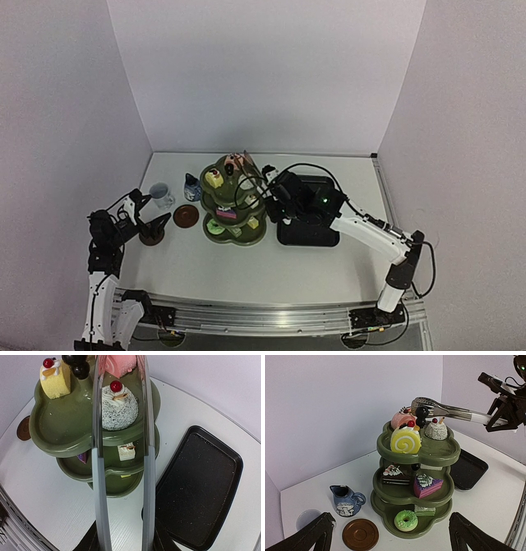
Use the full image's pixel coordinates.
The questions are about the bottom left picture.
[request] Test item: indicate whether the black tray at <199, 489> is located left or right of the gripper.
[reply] right
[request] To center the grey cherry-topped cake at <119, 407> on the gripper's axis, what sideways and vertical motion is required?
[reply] left: 0.3 inches, up: 2.7 inches
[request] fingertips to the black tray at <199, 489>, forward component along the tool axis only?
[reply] approx. 8.6 inches
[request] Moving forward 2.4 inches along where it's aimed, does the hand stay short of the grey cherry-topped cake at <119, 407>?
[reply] yes
